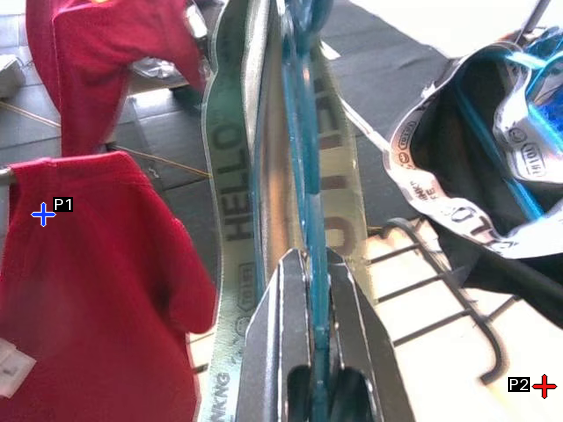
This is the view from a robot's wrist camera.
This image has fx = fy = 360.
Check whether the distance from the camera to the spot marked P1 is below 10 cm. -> No
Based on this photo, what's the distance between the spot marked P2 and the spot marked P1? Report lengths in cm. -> 109.4 cm
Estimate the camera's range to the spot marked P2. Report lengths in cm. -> 86.5 cm
